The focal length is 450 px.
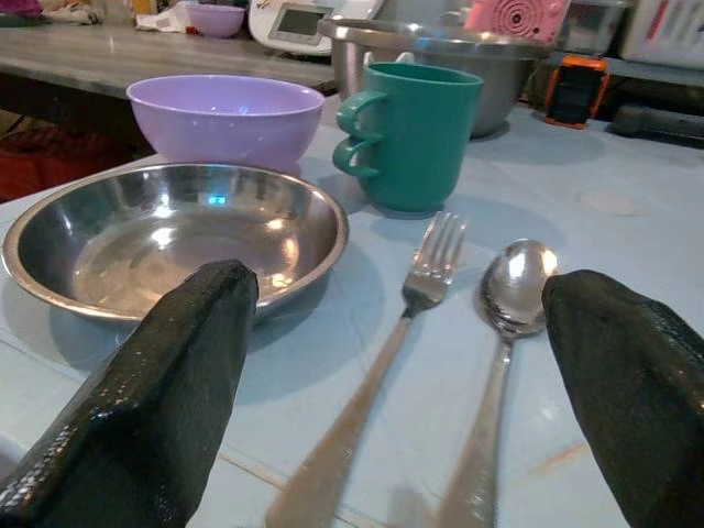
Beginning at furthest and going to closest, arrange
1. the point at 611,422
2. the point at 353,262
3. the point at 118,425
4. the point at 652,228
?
the point at 652,228 > the point at 353,262 > the point at 611,422 > the point at 118,425

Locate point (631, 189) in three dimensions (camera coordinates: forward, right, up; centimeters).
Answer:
(42.1, 26.1, 6.4)

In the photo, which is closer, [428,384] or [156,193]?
[428,384]

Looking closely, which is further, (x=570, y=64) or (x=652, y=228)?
(x=570, y=64)

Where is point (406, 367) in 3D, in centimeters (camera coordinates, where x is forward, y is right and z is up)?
(19.3, 2.3, -4.7)

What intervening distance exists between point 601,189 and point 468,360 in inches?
11.71

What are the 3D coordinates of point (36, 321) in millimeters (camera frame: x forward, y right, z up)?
(194, -138, -28)

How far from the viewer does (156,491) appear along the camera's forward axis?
0.204ft

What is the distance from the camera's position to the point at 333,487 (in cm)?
14.6

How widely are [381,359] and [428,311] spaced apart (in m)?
0.042

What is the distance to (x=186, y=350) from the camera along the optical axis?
6.6 centimetres

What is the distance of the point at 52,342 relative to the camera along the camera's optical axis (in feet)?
0.609

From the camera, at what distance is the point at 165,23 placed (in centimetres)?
109.4

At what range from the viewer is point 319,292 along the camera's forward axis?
0.763ft

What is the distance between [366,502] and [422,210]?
0.221 m

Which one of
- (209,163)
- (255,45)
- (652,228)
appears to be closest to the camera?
(209,163)

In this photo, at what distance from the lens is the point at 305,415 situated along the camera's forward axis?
16.9 centimetres

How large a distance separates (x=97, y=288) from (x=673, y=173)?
0.546m

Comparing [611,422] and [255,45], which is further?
[255,45]

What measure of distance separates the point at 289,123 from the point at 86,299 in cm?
16.4

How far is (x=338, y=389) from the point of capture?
180 millimetres

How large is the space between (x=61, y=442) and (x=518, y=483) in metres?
0.143

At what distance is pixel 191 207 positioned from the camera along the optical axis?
11.06 inches
